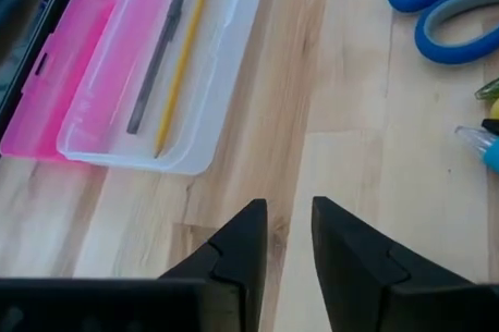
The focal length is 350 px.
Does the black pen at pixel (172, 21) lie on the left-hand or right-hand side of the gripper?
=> Left.
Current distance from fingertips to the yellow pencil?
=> About 17.7 centimeters.
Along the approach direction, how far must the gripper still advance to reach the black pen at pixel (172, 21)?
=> About 23.5 centimeters.
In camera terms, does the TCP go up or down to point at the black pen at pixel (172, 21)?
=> Up.
